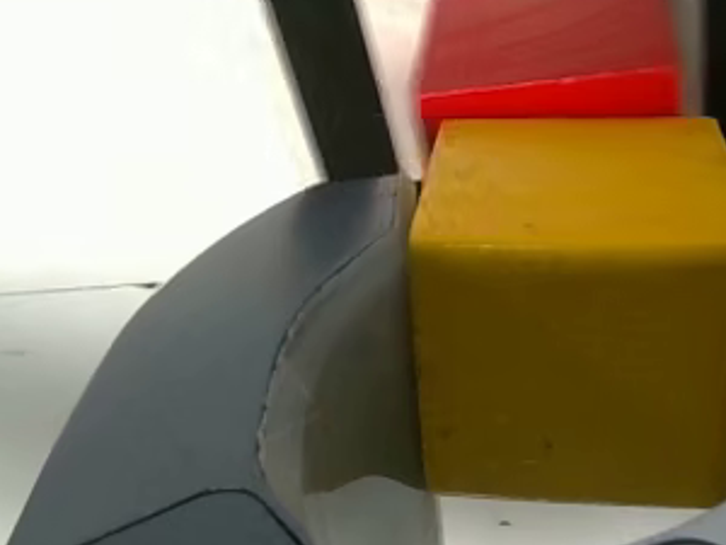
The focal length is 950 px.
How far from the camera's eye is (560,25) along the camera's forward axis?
0.148 metres

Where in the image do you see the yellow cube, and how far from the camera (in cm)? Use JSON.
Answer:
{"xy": [584, 303], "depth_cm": 10.5}

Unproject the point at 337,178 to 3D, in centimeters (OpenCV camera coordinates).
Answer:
(-0.5, -2.0, 20.4)

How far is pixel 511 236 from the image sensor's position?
0.107 meters

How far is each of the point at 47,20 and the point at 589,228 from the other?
130mm

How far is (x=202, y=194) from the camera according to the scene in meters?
0.214

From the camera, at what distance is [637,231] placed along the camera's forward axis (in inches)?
4.12

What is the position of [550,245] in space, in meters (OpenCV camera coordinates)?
(0.021, -0.003, 0.104)

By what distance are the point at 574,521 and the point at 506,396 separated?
17.2cm

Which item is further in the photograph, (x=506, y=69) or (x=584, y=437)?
(x=506, y=69)

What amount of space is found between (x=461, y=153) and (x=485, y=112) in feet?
0.050

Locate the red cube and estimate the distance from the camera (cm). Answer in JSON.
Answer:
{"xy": [550, 42], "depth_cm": 14.5}

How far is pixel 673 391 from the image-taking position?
10.7 cm

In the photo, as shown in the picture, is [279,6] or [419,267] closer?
[419,267]

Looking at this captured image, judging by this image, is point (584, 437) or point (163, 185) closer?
point (584, 437)

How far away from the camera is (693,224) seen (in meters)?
0.105

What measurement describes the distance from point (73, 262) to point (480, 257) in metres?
0.154

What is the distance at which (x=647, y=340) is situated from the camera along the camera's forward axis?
0.105 m

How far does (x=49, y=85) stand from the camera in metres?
0.201
